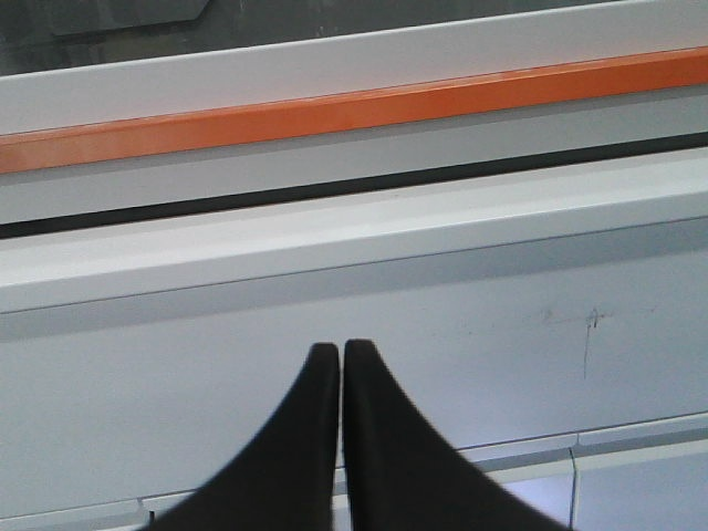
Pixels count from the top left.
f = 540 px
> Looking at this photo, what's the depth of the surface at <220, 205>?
about 15.9 in
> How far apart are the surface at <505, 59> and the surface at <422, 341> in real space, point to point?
about 8.1 in
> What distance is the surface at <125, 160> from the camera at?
about 14.7 in
